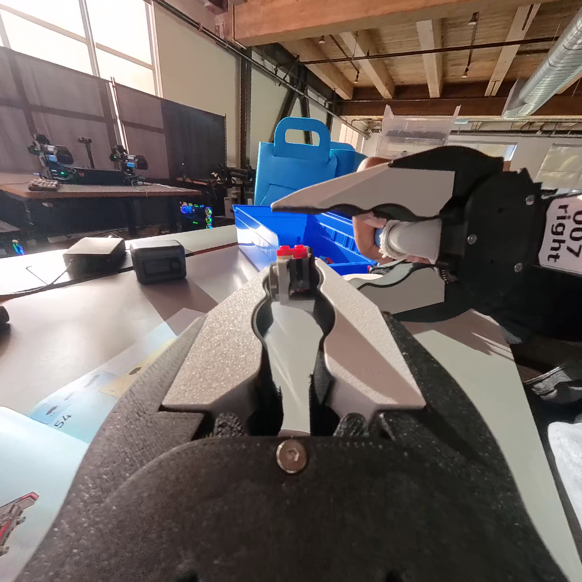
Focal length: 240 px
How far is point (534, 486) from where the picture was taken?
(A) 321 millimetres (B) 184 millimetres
B

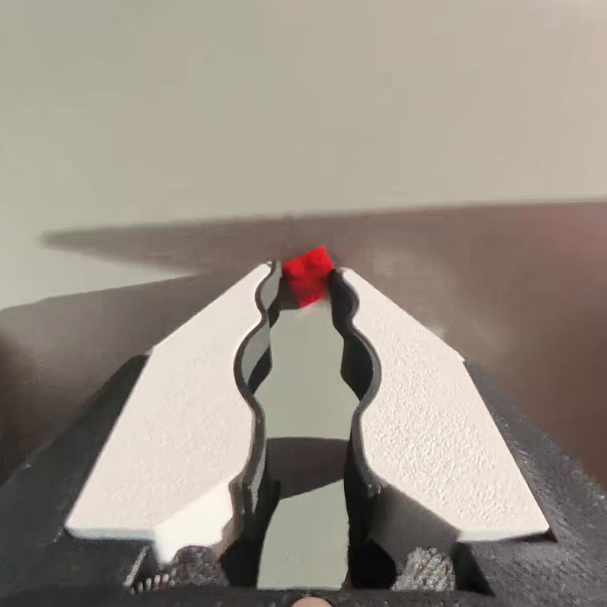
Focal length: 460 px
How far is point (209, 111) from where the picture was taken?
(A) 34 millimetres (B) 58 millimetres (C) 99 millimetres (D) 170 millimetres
D

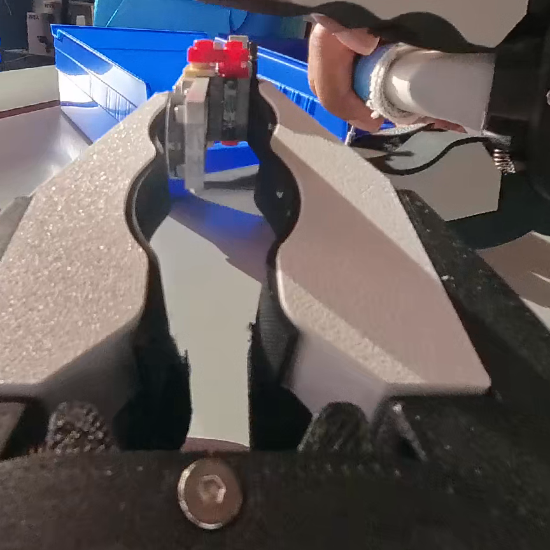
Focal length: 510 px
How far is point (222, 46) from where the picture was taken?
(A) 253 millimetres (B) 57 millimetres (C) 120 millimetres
C

